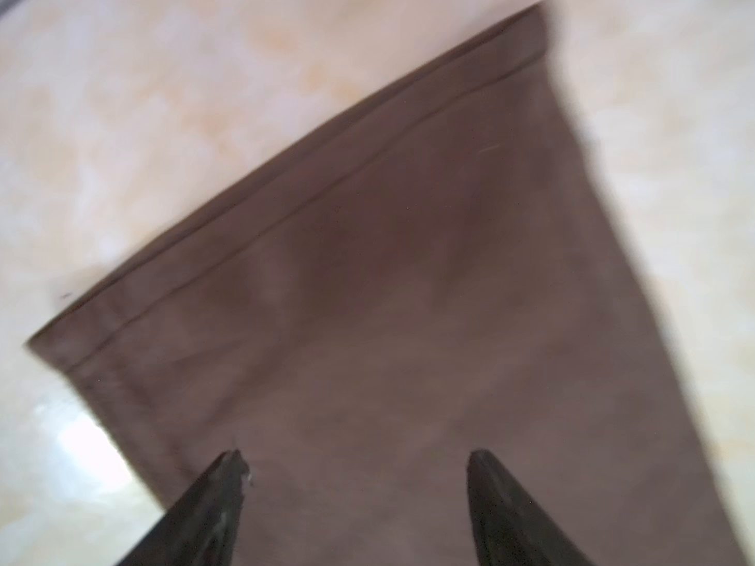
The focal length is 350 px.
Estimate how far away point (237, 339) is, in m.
0.13
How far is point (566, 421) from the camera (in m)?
0.16
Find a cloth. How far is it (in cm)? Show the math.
Location: (390, 310)
Opposite edges: (144, 479), (642, 296)
Apparent size = √((642 − 144)² + (479 − 296)²) = 531 px
True size ≈ 22.4 cm
Depth = focal length × true size / apparent size = 350 × 22.4 / 531 = 14.8 cm
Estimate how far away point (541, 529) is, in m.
0.07
